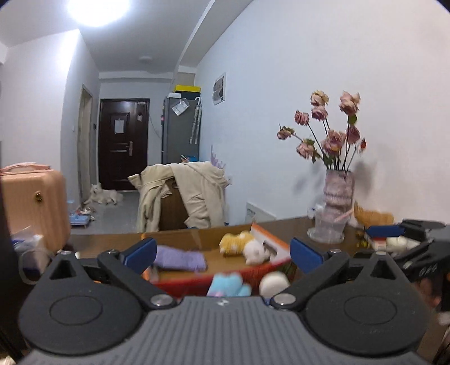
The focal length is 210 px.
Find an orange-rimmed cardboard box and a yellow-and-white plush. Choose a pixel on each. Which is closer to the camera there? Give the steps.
Orange-rimmed cardboard box: pixel (180, 284), depth ~ 33.2 cm
Yellow-and-white plush: pixel (232, 243), depth ~ 55.4 cm
Comparison: 33.2 < 55.4
Answer: orange-rimmed cardboard box
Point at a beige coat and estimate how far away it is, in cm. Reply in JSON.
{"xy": [202, 183], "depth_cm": 125.9}
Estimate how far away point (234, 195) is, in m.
2.047
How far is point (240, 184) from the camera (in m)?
1.914
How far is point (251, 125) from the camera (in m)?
1.681
